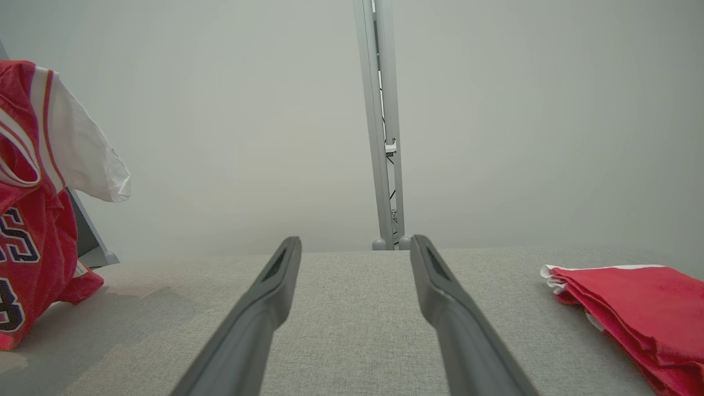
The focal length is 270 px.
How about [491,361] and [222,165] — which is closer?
[491,361]

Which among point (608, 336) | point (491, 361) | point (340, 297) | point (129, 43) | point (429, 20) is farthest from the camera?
point (129, 43)

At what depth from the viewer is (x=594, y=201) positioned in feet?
1.963

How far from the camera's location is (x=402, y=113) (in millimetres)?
615

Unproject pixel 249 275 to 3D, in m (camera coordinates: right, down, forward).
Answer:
(-0.160, 0.088, 0.422)

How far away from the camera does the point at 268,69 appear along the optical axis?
61.8cm

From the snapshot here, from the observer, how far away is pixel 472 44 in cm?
54.0

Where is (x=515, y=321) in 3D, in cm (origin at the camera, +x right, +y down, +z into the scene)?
(16.3, 10.2, 26.6)

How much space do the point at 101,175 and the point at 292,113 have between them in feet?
1.483

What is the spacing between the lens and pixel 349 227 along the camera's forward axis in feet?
2.394

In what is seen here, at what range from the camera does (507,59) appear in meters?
0.537

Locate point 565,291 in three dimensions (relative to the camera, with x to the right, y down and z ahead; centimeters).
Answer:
(22.7, 7.8, 28.1)

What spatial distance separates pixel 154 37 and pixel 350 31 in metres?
0.472

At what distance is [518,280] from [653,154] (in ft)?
1.732

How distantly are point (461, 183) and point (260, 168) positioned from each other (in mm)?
509

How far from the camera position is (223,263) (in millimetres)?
476

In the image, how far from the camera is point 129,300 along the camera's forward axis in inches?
15.60

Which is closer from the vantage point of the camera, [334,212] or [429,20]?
[429,20]

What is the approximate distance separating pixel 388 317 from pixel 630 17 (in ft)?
2.313

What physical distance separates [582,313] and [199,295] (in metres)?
0.465

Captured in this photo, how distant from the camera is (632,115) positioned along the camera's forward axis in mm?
524

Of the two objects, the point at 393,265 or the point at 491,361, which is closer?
the point at 491,361

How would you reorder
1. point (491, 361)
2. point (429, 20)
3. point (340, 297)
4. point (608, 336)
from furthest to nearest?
point (429, 20) > point (340, 297) > point (608, 336) > point (491, 361)
